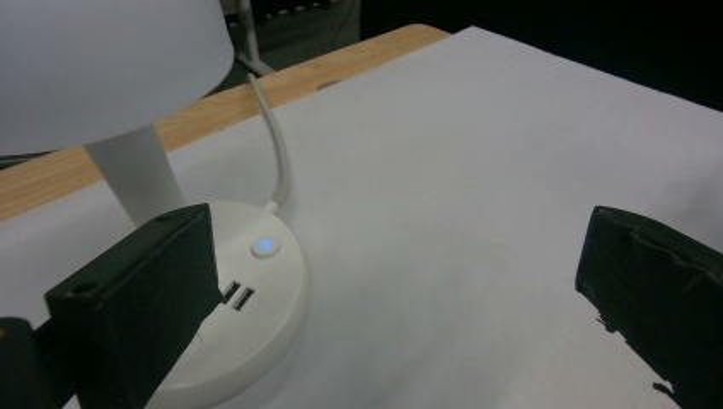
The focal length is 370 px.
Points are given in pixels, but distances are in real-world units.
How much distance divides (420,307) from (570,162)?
202 millimetres

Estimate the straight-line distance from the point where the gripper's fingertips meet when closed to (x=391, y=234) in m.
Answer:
0.145

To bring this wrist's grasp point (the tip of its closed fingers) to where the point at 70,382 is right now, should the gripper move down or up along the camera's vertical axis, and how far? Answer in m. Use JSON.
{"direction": "down", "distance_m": 0.021}

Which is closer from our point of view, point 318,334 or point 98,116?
point 98,116

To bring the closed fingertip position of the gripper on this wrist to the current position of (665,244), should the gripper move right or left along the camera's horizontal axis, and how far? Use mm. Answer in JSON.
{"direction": "right", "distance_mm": 47}

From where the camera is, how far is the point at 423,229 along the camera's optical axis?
0.262 metres

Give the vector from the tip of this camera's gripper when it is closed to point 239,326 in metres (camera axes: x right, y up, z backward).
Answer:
(-0.068, -0.051, -0.063)

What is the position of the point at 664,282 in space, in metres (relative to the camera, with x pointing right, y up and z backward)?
(0.055, -0.014, -0.067)

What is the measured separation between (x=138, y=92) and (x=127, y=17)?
0.017m

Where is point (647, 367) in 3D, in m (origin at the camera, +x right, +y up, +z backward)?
(0.154, -0.088, -0.198)

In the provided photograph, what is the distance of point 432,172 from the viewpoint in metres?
0.305

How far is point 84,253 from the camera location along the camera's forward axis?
0.784 ft

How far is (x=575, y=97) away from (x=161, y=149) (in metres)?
0.413

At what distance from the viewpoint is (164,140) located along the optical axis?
0.337 meters

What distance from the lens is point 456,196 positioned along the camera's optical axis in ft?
0.939

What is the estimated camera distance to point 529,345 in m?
0.205

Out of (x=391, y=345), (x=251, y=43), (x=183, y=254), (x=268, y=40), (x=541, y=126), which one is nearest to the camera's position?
(x=183, y=254)

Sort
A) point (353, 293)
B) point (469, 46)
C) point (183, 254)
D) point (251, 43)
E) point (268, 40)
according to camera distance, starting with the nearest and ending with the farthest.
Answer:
point (183, 254)
point (353, 293)
point (469, 46)
point (251, 43)
point (268, 40)

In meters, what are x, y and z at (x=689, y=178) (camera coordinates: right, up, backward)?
(0.276, 0.023, -0.308)

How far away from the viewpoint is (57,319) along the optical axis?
2.20 inches

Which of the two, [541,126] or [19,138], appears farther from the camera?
[541,126]

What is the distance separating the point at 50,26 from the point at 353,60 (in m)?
0.429

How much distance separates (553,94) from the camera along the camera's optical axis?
402 mm

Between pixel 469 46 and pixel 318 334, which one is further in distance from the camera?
pixel 469 46

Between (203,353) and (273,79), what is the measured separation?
353 millimetres

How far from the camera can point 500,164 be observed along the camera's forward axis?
31.6cm

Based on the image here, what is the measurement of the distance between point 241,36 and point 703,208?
74.48 inches
